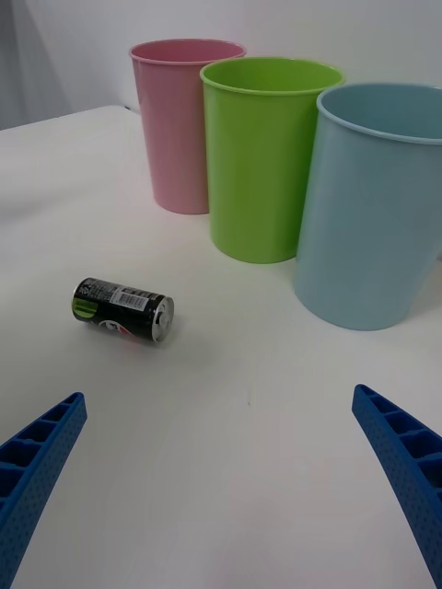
[request] Depth to pixel (155, 434), please.
[a] 62.4 cm
[b] 33.2 cm
[c] 220.2 cm
[d] 117.2 cm
[reply] [b]
[request] Depth to pixel (393, 256), please.
[a] 54.3 cm
[b] 21.9 cm
[c] 34.5 cm
[d] 13.9 cm
[reply] [c]
[request] Depth to pixel (380, 179), please.
[a] 29.7 cm
[b] 60.5 cm
[reply] [a]
[request] Depth to pixel (400, 193), please.
[a] 29.7 cm
[b] 44.6 cm
[reply] [a]
[request] Depth to pixel (276, 446), please.
[a] 16.7 cm
[b] 32.4 cm
[reply] [b]
[request] Depth to pixel (349, 227), please.
[a] 18.3 cm
[b] 34.3 cm
[reply] [b]
